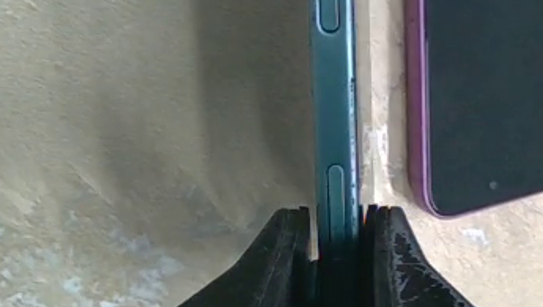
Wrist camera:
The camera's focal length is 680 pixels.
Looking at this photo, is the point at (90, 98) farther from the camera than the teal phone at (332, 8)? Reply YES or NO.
YES
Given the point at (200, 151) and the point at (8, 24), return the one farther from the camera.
point at (200, 151)
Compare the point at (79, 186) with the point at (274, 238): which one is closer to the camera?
point at (274, 238)
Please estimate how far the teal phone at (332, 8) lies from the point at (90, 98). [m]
0.086
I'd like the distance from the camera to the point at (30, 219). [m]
0.173
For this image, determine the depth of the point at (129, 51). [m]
0.171
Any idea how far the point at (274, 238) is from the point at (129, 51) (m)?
0.073
